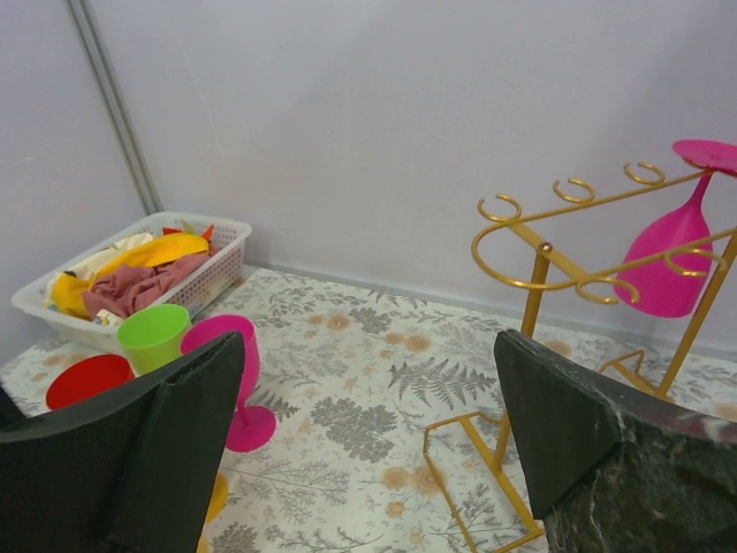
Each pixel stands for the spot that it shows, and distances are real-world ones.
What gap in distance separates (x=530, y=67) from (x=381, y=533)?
59.6 cm

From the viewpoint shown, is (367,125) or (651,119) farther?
(367,125)

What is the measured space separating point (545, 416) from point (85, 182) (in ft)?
3.30

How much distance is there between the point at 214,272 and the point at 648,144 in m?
0.70

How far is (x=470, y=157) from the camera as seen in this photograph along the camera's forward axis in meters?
0.68

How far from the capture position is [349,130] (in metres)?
0.73

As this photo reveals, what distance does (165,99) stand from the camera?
84.7 cm

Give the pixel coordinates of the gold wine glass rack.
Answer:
(534, 288)

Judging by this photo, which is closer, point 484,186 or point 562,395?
point 562,395

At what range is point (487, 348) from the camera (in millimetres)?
711

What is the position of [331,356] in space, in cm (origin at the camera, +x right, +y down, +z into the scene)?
(-6.6, 11.9, 71.8)

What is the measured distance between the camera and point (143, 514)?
84 mm

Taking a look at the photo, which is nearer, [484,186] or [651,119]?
[651,119]

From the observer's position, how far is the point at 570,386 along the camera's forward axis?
3.74 inches

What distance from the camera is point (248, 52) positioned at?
2.389ft

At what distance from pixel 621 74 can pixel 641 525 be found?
624 millimetres

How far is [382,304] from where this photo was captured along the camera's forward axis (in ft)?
2.69

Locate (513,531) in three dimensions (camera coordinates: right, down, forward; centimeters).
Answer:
(15.0, 26.8, 47.8)
